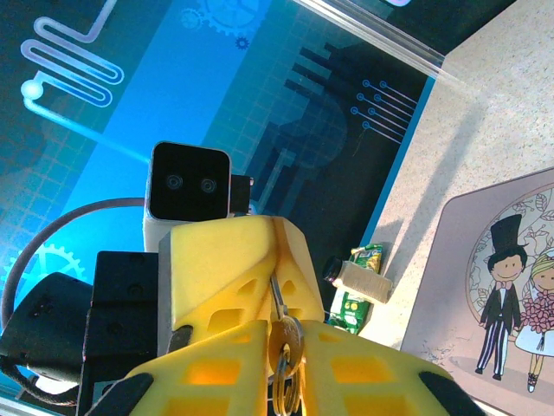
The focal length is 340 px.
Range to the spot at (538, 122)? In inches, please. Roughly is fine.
Seen from the camera, the spot at (538, 122) lies at a depth of 16 in.
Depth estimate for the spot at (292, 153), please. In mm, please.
Seen from the camera, the spot at (292, 153) lies at a depth of 776 mm.
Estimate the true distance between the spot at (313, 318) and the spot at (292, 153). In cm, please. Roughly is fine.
The spot at (313, 318) and the spot at (292, 153) are 69 cm apart.
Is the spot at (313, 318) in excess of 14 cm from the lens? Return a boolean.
False
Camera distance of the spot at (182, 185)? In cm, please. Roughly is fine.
From where the picture was taken, the spot at (182, 185) is about 18 cm away.
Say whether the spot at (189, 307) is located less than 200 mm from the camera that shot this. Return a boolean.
True
